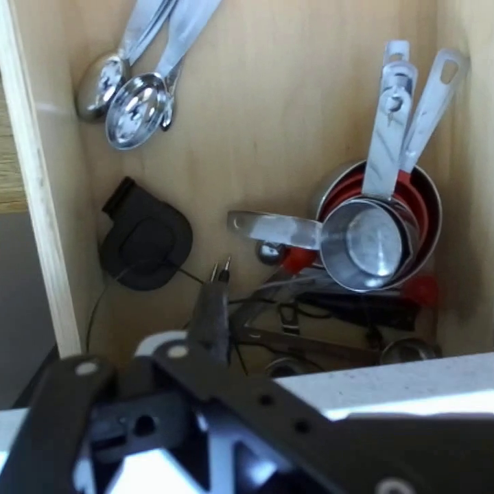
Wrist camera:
Would a person carrying the open drawer at (42, 175) over to the black round gadget have to move it toward the right or the left side of the photo?

right

With the measuring cups as reference, answer right or left: where is the open drawer at (42, 175) in the image?

left

Is the black round gadget slimmer than 3 inches? Answer yes or no.

yes

